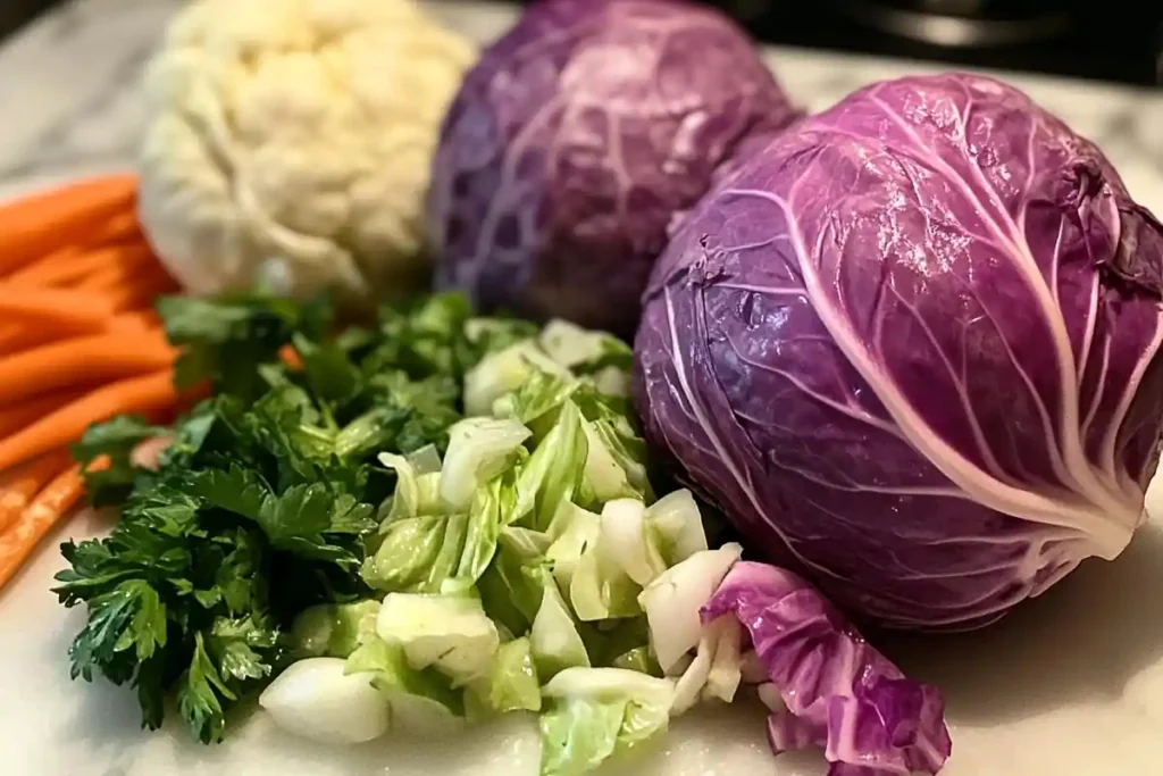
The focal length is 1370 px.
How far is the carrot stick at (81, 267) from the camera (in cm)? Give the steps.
Edges: (0, 279), (150, 251)
Physical size ≈ 6.3 cm
Apparent size = √((150 - 0)² + (279 - 251)²) = 153 px
Distance = focal length · physical size / apparent size = 1370 · 6.3 / 153 = 56.4 cm
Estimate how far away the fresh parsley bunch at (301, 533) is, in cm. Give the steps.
Edges: (428, 298), (150, 730)
Physical size ≈ 15.4 cm
Apparent size = √((428 - 150)² + (730 - 298)²) = 514 px
Distance = focal length · physical size / apparent size = 1370 · 15.4 / 514 = 41.0 cm
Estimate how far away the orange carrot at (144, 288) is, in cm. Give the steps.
Edges: (113, 307), (168, 274)
Physical size ≈ 2.7 cm
Apparent size = √((168 - 113)² + (307 - 274)²) = 64 px
Distance = focal length · physical size / apparent size = 1370 · 2.7 / 64 = 57.8 cm
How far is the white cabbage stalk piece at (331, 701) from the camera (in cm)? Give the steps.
Edges: (259, 702), (388, 702)
Physical size ≈ 3.6 cm
Apparent size = 388 - 259 = 129 px
Distance = focal length · physical size / apparent size = 1370 · 3.6 / 129 = 38.2 cm
